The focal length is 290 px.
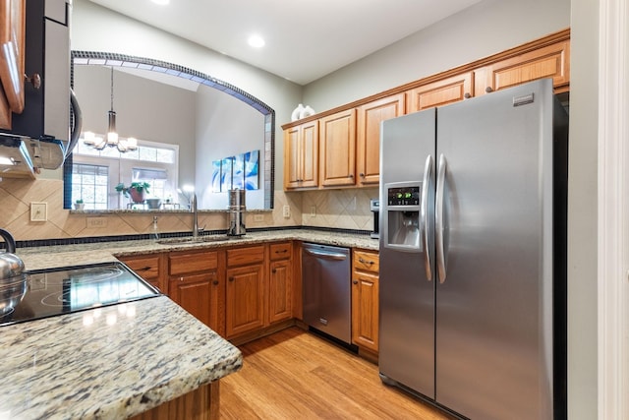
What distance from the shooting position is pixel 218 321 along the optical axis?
2312mm

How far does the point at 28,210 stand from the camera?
6.53 ft

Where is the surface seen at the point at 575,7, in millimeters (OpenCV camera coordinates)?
(928, -720, 1041)

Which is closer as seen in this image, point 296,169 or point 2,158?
point 2,158

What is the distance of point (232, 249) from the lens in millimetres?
2408

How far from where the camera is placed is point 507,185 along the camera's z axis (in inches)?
55.2

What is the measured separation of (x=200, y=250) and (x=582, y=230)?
2179 millimetres

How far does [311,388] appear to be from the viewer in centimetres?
192

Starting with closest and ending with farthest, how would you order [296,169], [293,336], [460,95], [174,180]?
[460,95]
[293,336]
[296,169]
[174,180]

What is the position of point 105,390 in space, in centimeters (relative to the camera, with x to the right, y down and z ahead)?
(-31, 26, 43)

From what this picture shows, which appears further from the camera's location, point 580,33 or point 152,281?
point 152,281

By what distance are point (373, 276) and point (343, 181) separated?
95 cm

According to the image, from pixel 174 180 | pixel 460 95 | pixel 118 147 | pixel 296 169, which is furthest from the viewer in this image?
pixel 174 180

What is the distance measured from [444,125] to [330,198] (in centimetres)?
173

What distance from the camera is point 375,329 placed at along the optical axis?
214 centimetres

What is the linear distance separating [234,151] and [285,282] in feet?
9.72

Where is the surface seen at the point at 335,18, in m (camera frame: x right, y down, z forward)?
(0.17, -1.54, 2.35)

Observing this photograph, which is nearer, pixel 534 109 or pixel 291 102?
pixel 534 109

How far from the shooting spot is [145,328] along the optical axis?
0.65 meters

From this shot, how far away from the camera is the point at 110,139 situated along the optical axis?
4188mm

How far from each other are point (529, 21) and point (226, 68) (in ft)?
8.38

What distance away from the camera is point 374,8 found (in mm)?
2230

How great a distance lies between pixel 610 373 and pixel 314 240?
1.90 m
